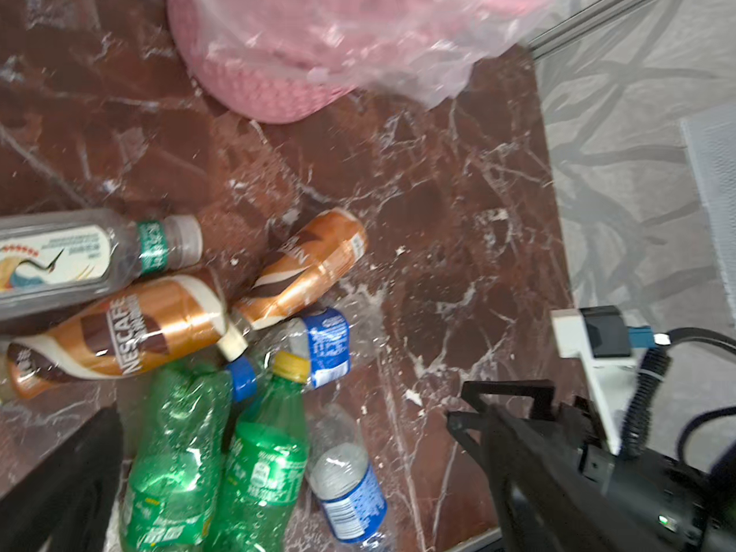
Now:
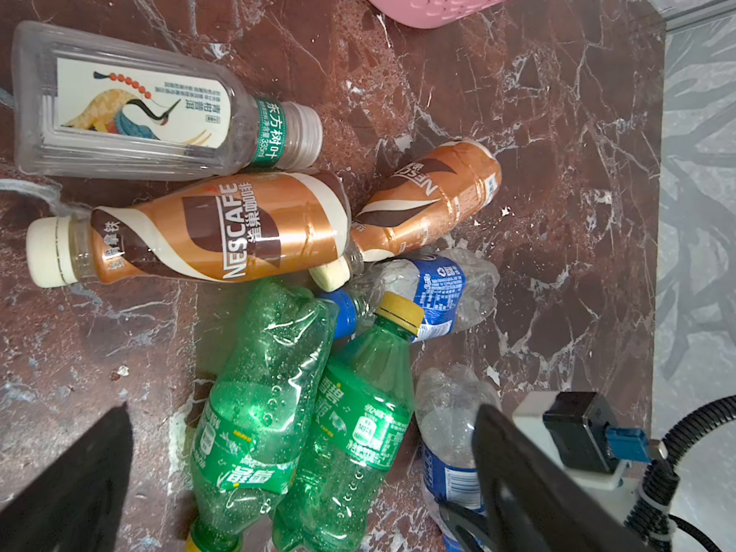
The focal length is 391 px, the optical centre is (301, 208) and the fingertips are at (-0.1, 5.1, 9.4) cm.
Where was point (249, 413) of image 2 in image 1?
[156, 481]
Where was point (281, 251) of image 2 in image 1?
[167, 342]
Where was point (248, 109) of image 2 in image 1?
[126, 238]
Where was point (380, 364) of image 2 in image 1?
[273, 416]
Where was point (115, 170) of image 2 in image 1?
[20, 311]
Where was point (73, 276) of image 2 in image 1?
out of view
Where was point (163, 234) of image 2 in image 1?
[67, 351]
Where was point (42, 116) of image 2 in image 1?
out of view
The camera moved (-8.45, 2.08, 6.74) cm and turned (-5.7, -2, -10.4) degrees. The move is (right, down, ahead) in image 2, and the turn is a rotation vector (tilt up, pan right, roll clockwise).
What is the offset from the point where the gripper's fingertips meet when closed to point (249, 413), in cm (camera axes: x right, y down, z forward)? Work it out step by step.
Same point in image 1: (156, 481)
Lens distortion: small
Corrected for the turn = (156, 481) rotated by (5.7, 2, 10.4) degrees = (139, 397)
Parallax in x = 139 - 249 = -110 px
Pixels from centre = 139 - 301 = -162 px
Depth = (focal length * move right - pixels from centre * move ahead) / parallax = (391 * (-8.45) - (-162) * 6.74) / (-110) = (-3303.95 - (-1091.88)) / (-110) = -2212.07 / (-110) = 20.1 cm
Right of the camera ≈ -2.7 cm
Down from the camera ≈ 9.9 cm
Offset = (right, down, depth) - fingertips = (-2.7, 9.9, 20.1) - (-0.1, 5.1, 9.4) = (-2.6, 4.8, 10.7) cm
Between the fingers? no
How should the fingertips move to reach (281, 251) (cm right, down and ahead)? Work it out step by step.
Same point in image 1: (167, 342)
Lens distortion: small
Corrected for the turn = (167, 342) rotated by (5.7, 2, 10.4) degrees = (168, 275)
Parallax in x = 168 - 281 = -113 px
Pixels from centre = 168 - 301 = -133 px
Depth = (focal length * move right - pixels from centre * move ahead) / parallax = (391 * (-8.45) - (-133) * 6.74) / (-113) = (-3303.95 - (-896.42)) / (-113) = -2407.53 / (-113) = 21.3 cm
Right of the camera = (x - centre x) * depth / focal length = (281 - 301) * 21.3 / 391 = -1.1 cm
Down from the camera = (y - centre y) * depth / focal length = (251 - 208) * 21.3 / 391 = 2.3 cm
Offset = (right, down, depth) - fingertips = (-1.1, 2.3, 21.3) - (-0.1, 5.1, 9.4) = (-1.0, -2.8, 11.9) cm
Between the fingers? no
